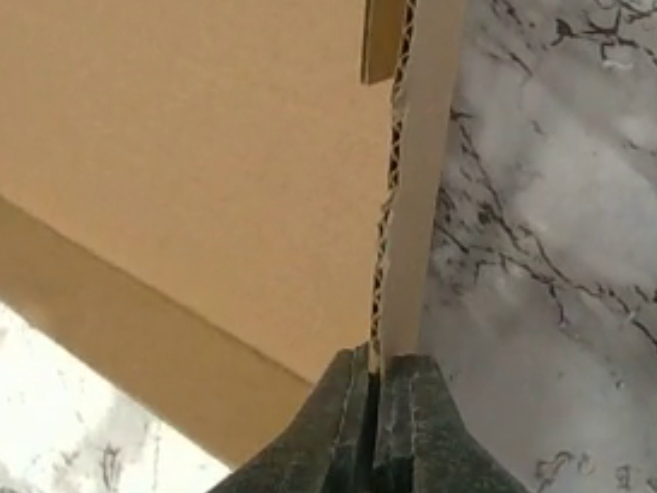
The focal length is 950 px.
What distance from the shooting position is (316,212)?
0.692 ft

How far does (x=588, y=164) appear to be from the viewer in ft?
0.639

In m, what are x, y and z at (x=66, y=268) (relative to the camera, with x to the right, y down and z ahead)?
(-0.073, 0.006, 0.273)

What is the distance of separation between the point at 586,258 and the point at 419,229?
59 mm

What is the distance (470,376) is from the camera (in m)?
0.212

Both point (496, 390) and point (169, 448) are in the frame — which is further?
point (169, 448)

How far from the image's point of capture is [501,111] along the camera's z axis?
209mm

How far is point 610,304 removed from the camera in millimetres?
190

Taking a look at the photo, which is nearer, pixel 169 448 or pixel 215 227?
pixel 215 227

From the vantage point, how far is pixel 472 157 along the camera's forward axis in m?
0.214

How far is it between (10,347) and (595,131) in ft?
0.726

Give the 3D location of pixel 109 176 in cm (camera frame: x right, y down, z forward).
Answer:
(-5.7, -1.8, 25.8)

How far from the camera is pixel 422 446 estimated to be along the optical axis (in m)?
0.101

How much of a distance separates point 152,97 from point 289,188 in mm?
46

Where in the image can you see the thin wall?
(427, 80)

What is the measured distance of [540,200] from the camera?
202 millimetres

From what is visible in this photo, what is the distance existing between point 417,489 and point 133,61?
0.169 metres

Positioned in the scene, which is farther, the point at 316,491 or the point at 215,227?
the point at 215,227

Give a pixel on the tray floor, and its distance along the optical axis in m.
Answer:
(133,80), 0.237 m
